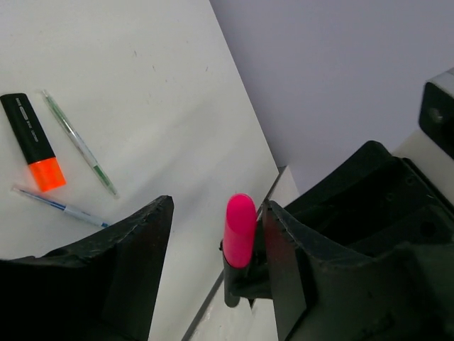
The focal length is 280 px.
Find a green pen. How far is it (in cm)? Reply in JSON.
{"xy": [57, 111], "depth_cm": 32.1}
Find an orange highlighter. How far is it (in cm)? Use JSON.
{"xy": [35, 145], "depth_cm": 28.6}
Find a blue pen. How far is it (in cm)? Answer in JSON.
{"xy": [69, 209], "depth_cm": 31.5}
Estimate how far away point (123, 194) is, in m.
0.38
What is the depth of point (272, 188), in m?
0.74
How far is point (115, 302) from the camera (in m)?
0.08
